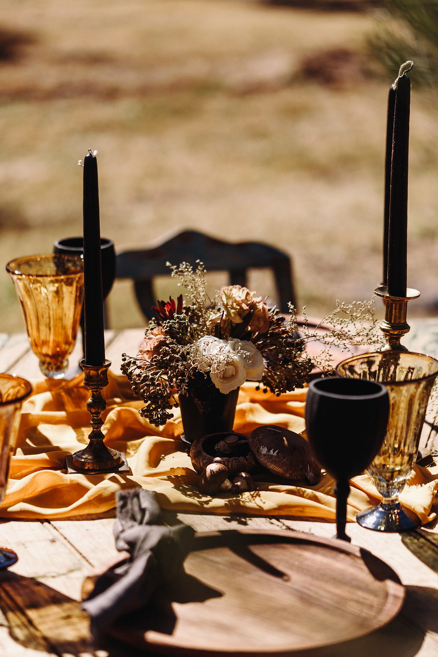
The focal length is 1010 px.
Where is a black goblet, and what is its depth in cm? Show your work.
Location: (346, 431)
Edges: (341, 538), (347, 379)
Apparent size = √((347 - 341)² + (538 - 379)²) = 159 px
True size ≈ 16.2 cm
Depth = focal length × true size / apparent size = 1010 × 16.2 / 159 = 102.9 cm
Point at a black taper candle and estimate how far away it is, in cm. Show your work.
Location: (399, 188)
Edges: (395, 294), (405, 63)
Apparent size = √((405 - 395)² + (294 - 63)²) = 231 px
True size ≈ 26.8 cm
Depth = focal length × true size / apparent size = 1010 × 26.8 / 231 = 117.2 cm
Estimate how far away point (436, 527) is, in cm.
116.5
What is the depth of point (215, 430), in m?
1.302
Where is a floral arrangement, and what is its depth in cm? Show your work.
Location: (220, 345)
Edges: (123, 361), (374, 322)
Apparent size = √((374 - 123)² + (361 - 322)²) = 254 px
True size ≈ 32.0 cm
Depth = focal length × true size / apparent size = 1010 × 32.0 / 254 = 127.2 cm
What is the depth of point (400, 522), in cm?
115.6
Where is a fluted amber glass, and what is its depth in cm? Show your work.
Location: (49, 306)
Edges: (44, 255), (57, 377)
Apparent size = √((57 - 44)² + (377 - 255)²) = 123 px
True size ≈ 17.8 cm
Depth = focal length × true size / apparent size = 1010 × 17.8 / 123 = 146.2 cm
